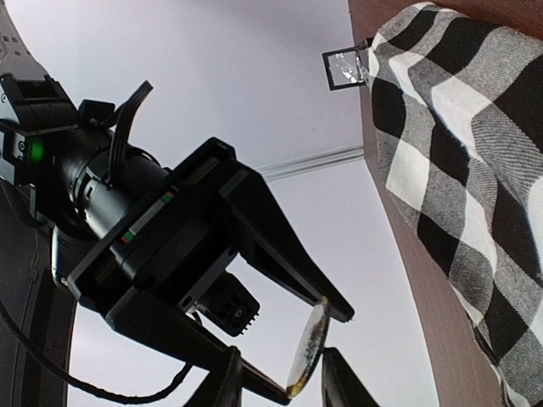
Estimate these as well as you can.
When the spot at pixel (47, 197) and the spot at pixel (103, 302) are compared by camera distance, the farther is the spot at pixel (47, 197).
The extra depth of the spot at pixel (456, 326) over the spot at pixel (250, 201) is 16cm.
Of the spot at pixel (77, 27) and the spot at pixel (473, 19), the lower depth value goes to the spot at pixel (473, 19).
Measured point to point, the spot at pixel (103, 302) and the spot at pixel (456, 326) are 36cm apart.
Relative to the camera, the spot at pixel (63, 203) sits at a depth of 16cm.
The spot at pixel (63, 203) and the spot at pixel (473, 19) sit about 27cm from each other.
The distance of the spot at pixel (47, 197) from the spot at pixel (77, 27) is about 48cm.
